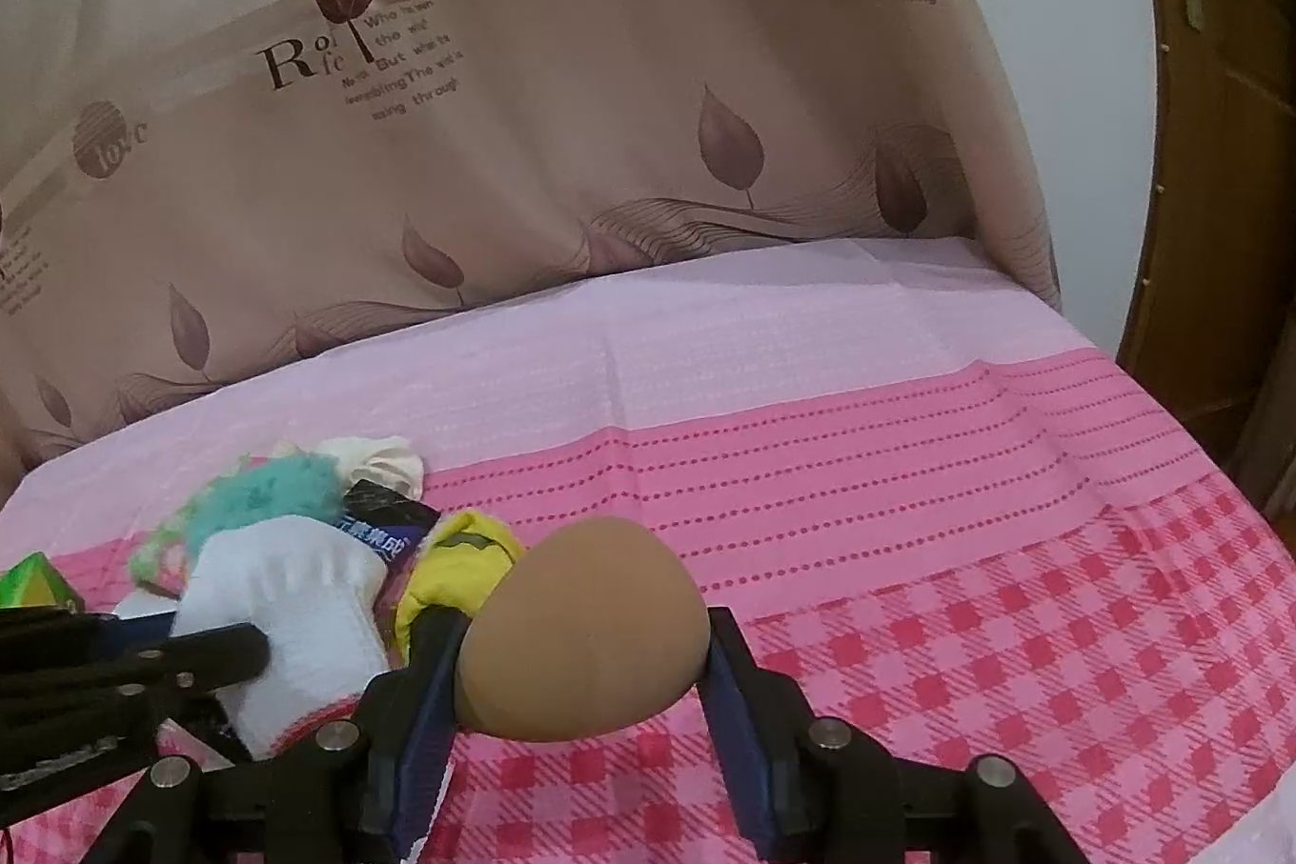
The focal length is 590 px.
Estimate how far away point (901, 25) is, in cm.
31.8
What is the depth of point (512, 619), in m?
0.10
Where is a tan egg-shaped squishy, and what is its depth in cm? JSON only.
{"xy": [588, 639], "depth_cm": 9.8}
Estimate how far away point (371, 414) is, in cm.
39.4
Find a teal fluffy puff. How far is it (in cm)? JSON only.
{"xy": [297, 484], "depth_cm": 25.5}
